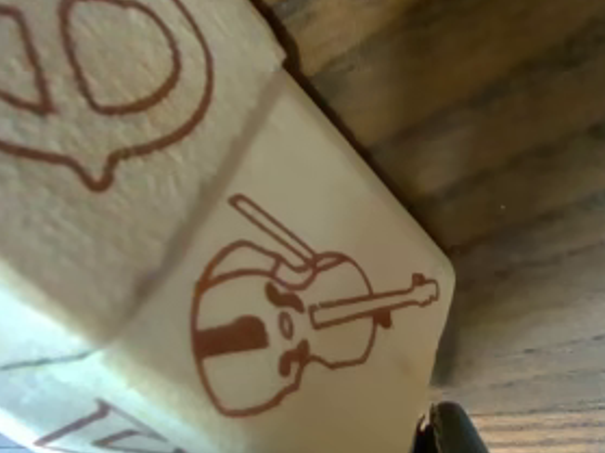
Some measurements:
How far from the spot at (421, 259) is the spot at (395, 141)? Report lengths in inches.

0.5 in

how far away is the spot at (330, 57) from the spot at (365, 115)
Report lengths in inches.

0.3 in

Distance of the spot at (352, 44) from the lens?
a. 1.1 in
b. 0.6 in
c. 2.3 in

c

what is distance of the spot at (421, 259) to the camera
a. 5.4 in
b. 2.9 in

b

